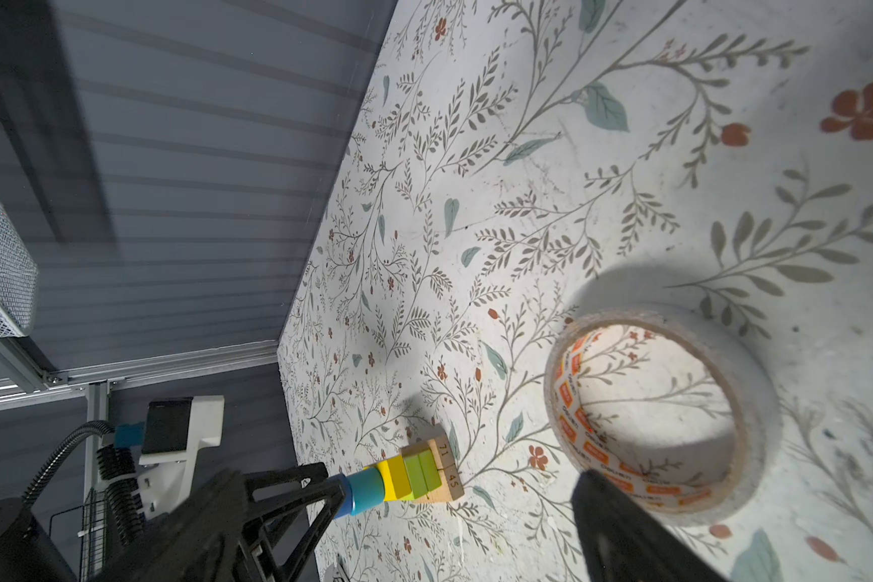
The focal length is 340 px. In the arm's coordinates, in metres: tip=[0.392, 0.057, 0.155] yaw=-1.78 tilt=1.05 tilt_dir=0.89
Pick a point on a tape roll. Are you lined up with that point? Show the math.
Tape roll: pixel (663, 403)
Where the gripper would land, going straight down: (642, 389)
Offset right in the image ~ 0.009 m
Offset up in the image ~ -0.004 m
Image right, in the arm's axes = (cos(yaw), sin(yaw)) = (cos(-1.78), sin(-1.78)) = (-0.208, -0.978)
Image up, in the arm's axes = (-sin(yaw), cos(yaw)) = (0.978, -0.208)
Move = offset right * image right + offset up * image up = 0.009 * (-0.208, -0.978) + (-0.004) * (0.978, -0.208) = (-0.006, -0.008) m
New position = tip + move = (0.392, 0.057) + (-0.006, -0.008) = (0.386, 0.049) m
Length of the move = sqrt((-0.006)**2 + (-0.008)**2) = 0.010 m
Lined up (within 0.02 m)? 0.010 < 0.02, so yes
